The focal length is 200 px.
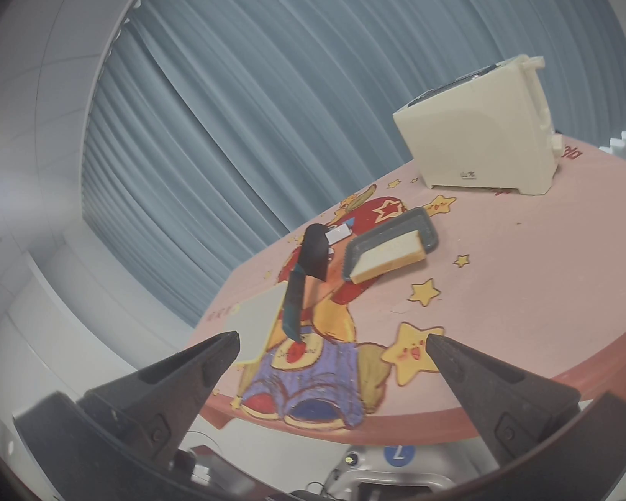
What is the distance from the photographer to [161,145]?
1165 mm

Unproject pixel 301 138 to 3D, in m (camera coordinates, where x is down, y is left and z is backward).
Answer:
(-0.597, 0.070, -0.978)

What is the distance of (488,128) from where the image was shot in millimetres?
156

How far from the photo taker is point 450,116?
18.9 centimetres

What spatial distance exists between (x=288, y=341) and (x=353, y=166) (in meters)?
0.960

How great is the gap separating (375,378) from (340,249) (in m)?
0.268

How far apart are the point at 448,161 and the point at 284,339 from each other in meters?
0.394

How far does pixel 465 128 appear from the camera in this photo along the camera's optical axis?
18.3cm

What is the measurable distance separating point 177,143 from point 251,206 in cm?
71.2

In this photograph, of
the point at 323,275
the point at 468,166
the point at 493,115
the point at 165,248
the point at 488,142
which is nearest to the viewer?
the point at 493,115

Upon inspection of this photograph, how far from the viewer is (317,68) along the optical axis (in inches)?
28.88

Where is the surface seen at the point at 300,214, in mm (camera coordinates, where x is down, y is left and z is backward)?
(-236, 80, -1286)

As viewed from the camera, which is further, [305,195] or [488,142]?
[305,195]

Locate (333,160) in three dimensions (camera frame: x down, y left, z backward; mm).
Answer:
(-492, -104, -1014)

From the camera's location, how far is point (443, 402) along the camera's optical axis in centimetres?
11.6

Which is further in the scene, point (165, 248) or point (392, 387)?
point (165, 248)

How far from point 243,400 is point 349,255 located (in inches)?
11.82

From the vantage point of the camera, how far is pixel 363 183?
1.055 metres

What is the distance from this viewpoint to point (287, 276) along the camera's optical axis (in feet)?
1.608

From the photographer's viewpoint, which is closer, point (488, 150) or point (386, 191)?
point (488, 150)

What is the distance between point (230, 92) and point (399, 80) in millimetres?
893

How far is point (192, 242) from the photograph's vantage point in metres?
1.727

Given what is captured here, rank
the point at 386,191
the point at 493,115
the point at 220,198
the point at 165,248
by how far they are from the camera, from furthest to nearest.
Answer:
the point at 165,248 → the point at 220,198 → the point at 386,191 → the point at 493,115
